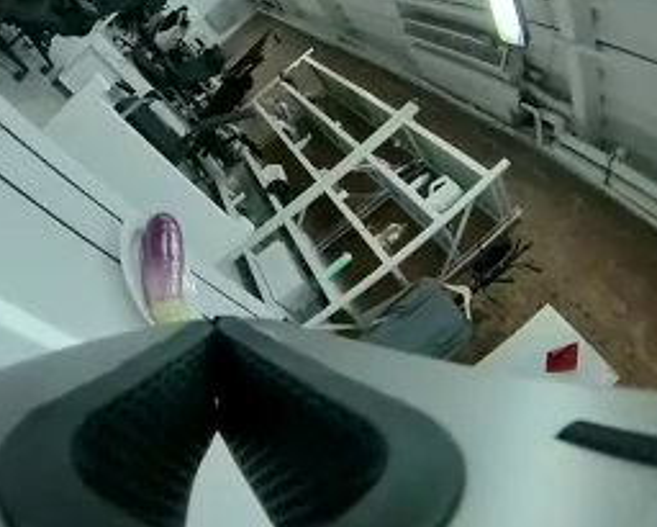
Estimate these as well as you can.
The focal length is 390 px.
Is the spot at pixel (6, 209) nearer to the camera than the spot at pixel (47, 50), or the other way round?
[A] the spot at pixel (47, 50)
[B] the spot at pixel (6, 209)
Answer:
B
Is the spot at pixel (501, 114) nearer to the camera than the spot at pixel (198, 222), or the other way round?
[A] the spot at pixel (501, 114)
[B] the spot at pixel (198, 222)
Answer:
B
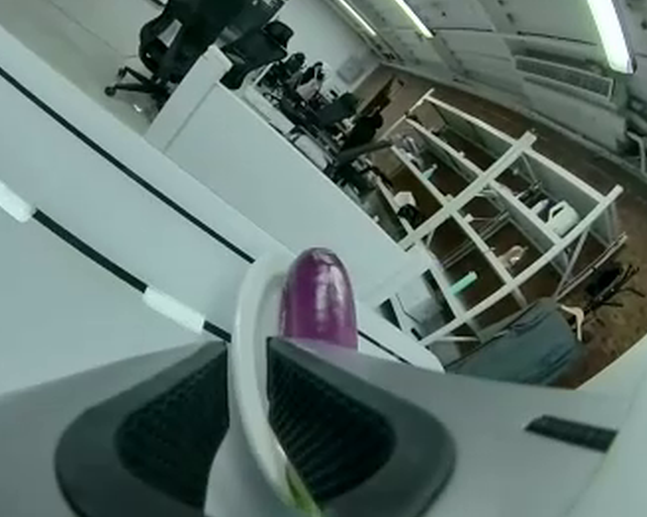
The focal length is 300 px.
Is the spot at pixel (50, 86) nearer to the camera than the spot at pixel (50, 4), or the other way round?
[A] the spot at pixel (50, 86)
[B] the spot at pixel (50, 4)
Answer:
A
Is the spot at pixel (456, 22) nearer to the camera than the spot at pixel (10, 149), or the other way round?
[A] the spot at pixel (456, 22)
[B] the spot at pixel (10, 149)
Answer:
B
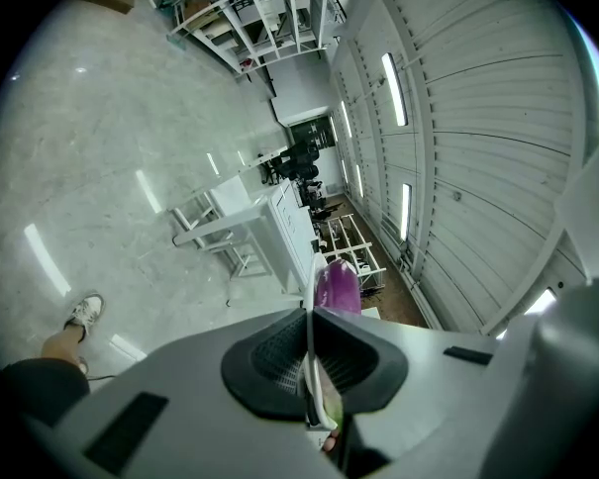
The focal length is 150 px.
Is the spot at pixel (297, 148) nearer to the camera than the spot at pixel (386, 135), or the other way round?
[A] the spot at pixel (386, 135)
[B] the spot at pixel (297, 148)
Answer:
B
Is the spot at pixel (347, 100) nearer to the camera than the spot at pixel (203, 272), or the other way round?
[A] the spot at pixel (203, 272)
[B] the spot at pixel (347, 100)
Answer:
A
